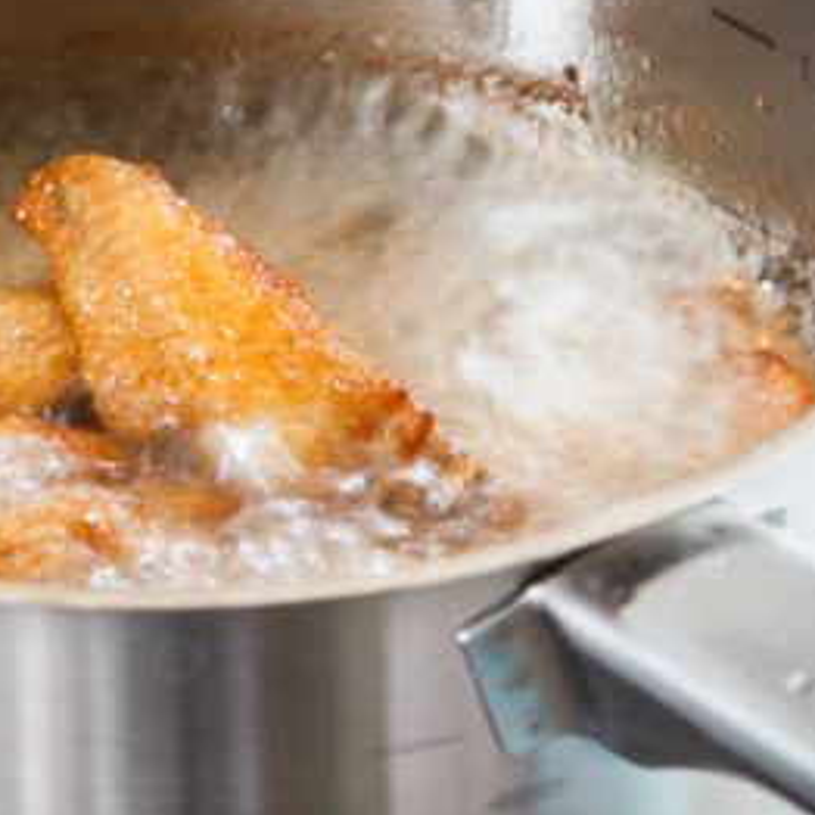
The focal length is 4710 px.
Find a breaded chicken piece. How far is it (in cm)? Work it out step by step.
Location: (206, 334)
Opposite edges: (23, 191), (468, 465)
Size in pixels = sqrt((468 - 23)^2 + (465 - 191)^2) = 523 px
True size ≈ 5.6 cm
Depth = focal length * true size / size in pixels = 4710 * 5.6 / 523 = 50.4 cm
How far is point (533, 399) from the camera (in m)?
0.520
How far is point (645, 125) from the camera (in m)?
0.556
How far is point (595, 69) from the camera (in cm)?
55.6
